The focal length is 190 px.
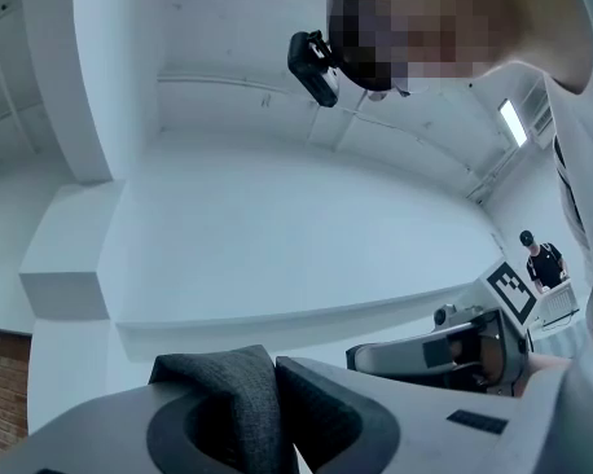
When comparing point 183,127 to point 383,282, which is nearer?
point 383,282

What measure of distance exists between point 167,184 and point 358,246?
1.274 metres

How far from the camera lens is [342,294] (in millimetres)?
987

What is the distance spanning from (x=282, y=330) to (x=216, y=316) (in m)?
0.351

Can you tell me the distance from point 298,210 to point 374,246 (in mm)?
567

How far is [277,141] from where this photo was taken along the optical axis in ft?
5.928

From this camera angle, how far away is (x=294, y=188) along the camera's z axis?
1410mm

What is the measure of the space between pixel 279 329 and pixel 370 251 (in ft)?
2.518

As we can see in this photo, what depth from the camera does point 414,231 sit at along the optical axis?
163.8 centimetres

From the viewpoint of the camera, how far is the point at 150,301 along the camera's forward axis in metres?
0.651

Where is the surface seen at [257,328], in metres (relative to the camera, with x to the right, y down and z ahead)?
(-0.185, 0.442, 0.869)

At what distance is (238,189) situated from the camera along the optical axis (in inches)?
48.40

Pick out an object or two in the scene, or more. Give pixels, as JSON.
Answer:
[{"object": "strap", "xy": [241, 413]}]

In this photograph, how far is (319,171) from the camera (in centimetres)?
167.6

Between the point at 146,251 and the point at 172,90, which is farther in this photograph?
the point at 172,90

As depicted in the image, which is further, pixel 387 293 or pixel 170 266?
pixel 387 293

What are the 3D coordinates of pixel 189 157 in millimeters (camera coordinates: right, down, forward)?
(-772, -618, 1300)

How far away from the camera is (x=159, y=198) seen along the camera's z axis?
3.239 ft
